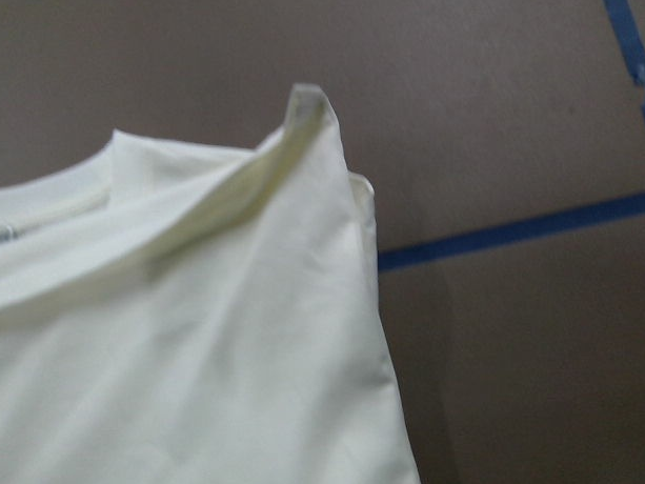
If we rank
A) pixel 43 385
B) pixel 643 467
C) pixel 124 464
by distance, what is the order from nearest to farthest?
pixel 643 467 < pixel 124 464 < pixel 43 385

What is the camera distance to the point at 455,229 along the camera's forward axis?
0.228 m

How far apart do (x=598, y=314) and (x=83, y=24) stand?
0.322m

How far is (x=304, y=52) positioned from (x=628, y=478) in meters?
0.248

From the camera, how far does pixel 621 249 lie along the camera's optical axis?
0.691ft

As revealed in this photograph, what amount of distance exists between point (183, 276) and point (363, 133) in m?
0.117

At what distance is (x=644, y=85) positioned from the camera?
21.7 cm

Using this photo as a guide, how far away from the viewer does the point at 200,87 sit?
0.269 metres

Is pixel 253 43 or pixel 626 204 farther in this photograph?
pixel 253 43

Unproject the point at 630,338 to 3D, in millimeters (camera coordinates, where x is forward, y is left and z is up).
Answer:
(205, -131, -41)

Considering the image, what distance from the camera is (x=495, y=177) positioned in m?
0.227

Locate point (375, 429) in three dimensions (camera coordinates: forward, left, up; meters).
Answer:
(0.218, -0.024, -0.084)

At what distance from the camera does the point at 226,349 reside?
0.235 metres

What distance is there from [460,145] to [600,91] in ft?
0.220

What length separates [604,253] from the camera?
212 mm

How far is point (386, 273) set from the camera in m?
0.232

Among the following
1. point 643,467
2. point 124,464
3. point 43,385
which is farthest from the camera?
point 43,385

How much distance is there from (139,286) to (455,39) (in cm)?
20.4

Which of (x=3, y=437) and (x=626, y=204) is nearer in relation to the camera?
(x=626, y=204)

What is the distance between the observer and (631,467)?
0.652 ft

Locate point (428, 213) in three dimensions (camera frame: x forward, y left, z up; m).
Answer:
(0.232, -0.051, 0.014)

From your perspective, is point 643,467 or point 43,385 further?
point 43,385

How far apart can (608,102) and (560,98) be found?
2.1cm
